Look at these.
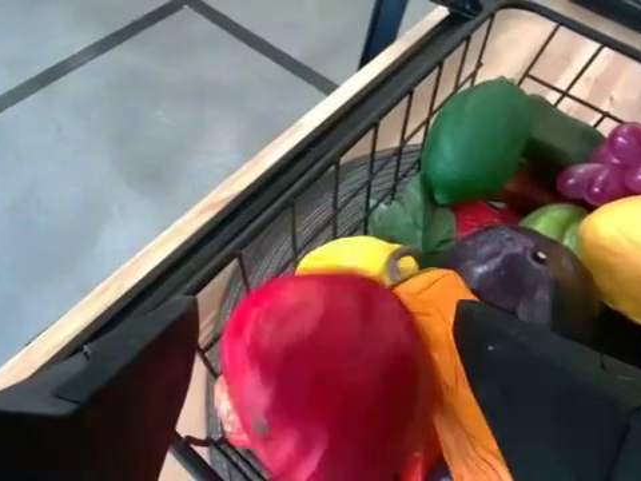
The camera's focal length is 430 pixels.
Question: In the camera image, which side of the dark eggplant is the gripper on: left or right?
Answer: left

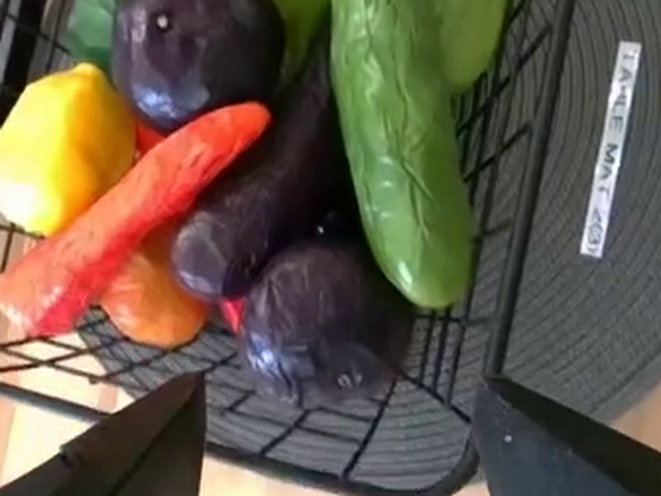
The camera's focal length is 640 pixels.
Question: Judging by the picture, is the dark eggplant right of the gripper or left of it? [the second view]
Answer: left

